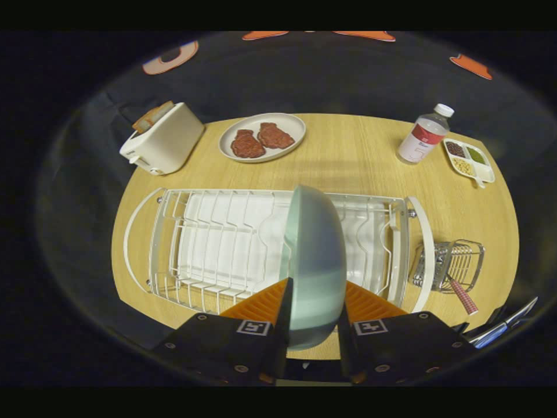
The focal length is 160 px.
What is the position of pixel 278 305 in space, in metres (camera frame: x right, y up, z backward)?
(-0.002, -0.066, -0.096)

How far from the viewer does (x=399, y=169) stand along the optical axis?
263 millimetres

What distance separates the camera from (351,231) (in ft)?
0.813

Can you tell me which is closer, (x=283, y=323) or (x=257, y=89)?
(x=283, y=323)

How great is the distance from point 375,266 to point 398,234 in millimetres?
71

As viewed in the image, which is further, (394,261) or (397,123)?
(397,123)

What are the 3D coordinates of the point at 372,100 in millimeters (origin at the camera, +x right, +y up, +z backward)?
(248, 306, -313)

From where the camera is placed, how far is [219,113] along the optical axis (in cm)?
45.4

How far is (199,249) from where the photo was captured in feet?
0.990

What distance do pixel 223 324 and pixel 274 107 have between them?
49.9cm

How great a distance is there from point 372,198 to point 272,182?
189 millimetres

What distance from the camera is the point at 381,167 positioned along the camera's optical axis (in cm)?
27.4

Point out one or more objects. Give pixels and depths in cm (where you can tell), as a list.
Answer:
- small tray (471,159)
- rack (210,244): 30.0 cm
- toaster (163,139)
- bottle (423,136): 17.9 cm
- plate (314,261): 9.0 cm
- basket (451,264)

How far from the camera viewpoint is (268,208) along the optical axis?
29.2 centimetres

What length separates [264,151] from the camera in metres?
0.327

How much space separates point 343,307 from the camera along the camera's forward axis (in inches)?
3.48

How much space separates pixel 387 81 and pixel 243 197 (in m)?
0.462
